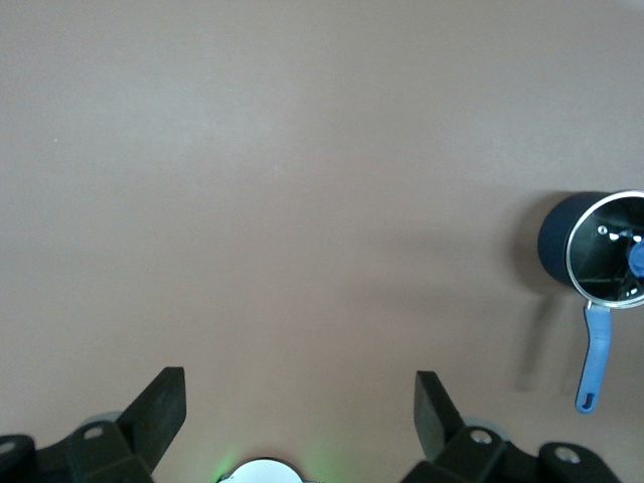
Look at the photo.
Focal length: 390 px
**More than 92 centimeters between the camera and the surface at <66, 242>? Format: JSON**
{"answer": false}

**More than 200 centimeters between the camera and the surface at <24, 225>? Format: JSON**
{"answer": false}

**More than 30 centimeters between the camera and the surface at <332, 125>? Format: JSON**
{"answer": true}

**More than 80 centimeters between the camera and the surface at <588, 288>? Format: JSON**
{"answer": false}

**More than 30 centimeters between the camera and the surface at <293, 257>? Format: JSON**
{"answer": true}

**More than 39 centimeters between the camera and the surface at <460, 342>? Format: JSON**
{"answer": true}

